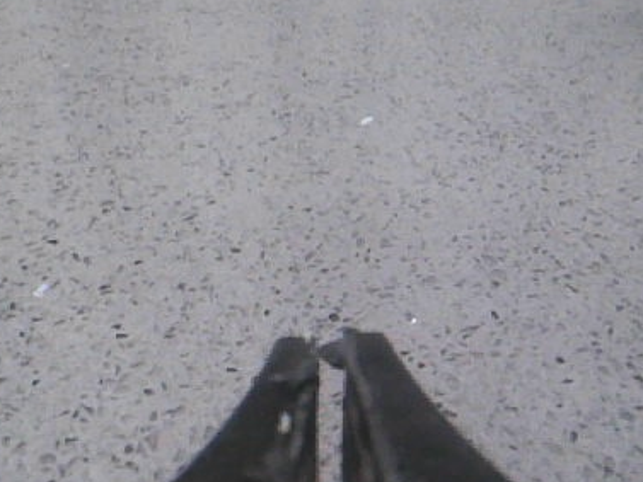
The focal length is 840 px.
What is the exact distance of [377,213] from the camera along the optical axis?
0.773ft

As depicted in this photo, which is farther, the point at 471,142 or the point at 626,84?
the point at 626,84

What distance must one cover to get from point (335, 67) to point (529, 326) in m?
0.145

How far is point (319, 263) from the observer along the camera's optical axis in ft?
0.713

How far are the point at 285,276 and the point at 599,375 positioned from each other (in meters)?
0.077

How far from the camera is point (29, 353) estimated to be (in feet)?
0.615

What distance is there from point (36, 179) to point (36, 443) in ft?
0.315

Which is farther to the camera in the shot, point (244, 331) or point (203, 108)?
point (203, 108)

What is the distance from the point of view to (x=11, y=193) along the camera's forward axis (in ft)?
0.773

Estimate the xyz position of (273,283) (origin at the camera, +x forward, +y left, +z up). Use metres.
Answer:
(0.210, 0.012, -0.011)

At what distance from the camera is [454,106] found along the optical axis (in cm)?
29.0

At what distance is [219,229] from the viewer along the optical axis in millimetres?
227

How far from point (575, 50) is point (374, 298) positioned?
180mm

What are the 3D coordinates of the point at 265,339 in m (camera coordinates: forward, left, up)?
(0.194, 0.013, -0.023)

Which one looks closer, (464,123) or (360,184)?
(360,184)

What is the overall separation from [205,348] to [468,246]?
0.077 m

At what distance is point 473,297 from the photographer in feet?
0.686

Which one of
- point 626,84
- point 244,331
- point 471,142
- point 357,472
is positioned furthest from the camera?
point 626,84

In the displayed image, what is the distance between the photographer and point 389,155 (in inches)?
10.26

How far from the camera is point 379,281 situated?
0.212 meters

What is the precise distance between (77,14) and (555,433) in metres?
0.254

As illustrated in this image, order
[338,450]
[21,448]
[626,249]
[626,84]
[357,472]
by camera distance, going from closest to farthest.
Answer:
[357,472]
[338,450]
[21,448]
[626,249]
[626,84]

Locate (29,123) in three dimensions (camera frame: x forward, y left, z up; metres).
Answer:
(0.266, 0.092, 0.037)
